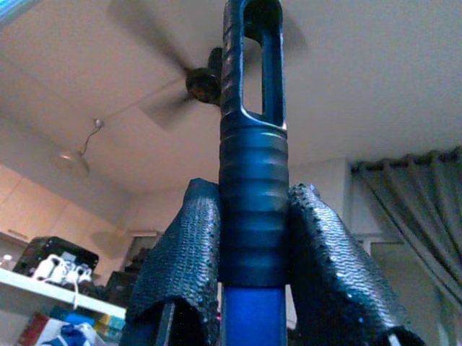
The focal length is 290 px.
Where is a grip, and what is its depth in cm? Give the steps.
Position in the image: (254, 173)
Opposite edges: (221, 143), (286, 143)
Size in the image = 286 - 221 = 65 px
Physical size ≈ 2.1 cm
Depth = focal length × physical size / size in the image = 290 × 2.1 / 65 = 9.4 cm
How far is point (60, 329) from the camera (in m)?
0.948
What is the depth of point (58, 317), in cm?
103.8
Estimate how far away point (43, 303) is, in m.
1.033
